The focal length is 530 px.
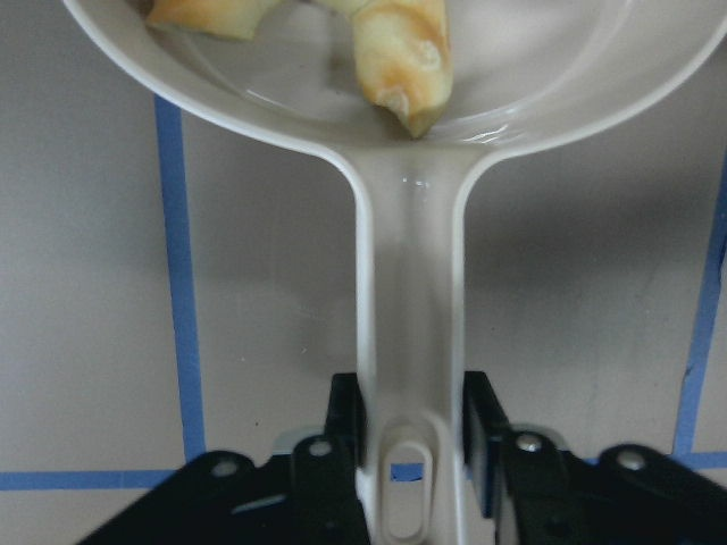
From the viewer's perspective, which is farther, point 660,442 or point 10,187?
point 660,442

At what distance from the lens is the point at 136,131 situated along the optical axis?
210mm

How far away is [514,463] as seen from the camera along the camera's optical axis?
0.104m

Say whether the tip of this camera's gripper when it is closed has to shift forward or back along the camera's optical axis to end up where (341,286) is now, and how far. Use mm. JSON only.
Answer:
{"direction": "forward", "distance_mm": 73}

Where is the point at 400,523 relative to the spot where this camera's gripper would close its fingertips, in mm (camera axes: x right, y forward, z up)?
(1, 87, -79)

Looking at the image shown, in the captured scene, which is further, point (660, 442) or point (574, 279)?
point (660, 442)

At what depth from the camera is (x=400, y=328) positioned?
0.153 m

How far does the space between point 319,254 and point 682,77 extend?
5.64 inches

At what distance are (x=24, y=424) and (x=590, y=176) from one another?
0.273 meters

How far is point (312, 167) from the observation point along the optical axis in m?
0.219

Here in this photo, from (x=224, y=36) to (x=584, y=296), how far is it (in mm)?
183

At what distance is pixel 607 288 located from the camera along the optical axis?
0.241 m

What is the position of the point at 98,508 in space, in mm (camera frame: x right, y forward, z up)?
(-130, 250, -112)

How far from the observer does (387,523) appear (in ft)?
0.511

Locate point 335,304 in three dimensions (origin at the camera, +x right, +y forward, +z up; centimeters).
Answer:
(-1.6, 23.4, -1.5)

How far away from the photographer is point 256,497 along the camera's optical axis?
0.336 ft

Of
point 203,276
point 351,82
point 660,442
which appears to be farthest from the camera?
point 660,442

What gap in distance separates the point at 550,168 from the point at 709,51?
3.19 inches

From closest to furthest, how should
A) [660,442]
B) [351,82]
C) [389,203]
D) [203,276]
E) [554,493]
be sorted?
[554,493] → [389,203] → [351,82] → [203,276] → [660,442]

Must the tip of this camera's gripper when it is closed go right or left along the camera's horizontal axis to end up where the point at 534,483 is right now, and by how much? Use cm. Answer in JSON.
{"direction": "right", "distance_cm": 1.7}

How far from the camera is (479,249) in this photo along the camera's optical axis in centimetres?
23.2

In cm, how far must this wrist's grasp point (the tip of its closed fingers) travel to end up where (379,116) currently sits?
10.2

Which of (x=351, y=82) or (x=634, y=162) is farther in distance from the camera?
(x=634, y=162)

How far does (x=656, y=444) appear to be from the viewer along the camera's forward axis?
26.3 cm

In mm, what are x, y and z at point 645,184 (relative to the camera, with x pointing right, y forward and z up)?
(118, 230, 38)

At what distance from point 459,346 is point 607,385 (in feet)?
0.460

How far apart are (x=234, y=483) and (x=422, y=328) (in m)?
0.070
